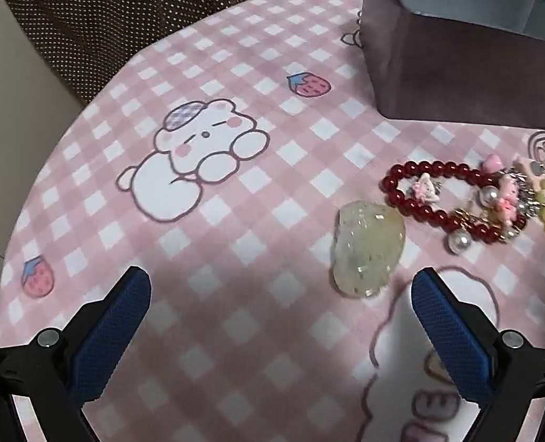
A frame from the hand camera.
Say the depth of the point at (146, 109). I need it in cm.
18.2 cm
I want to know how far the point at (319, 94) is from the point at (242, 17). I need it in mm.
114 mm
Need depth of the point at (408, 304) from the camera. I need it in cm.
12.3 cm
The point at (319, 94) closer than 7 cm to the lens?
No
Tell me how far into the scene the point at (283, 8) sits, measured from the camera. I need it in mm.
229 mm
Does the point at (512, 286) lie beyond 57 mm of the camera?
Yes
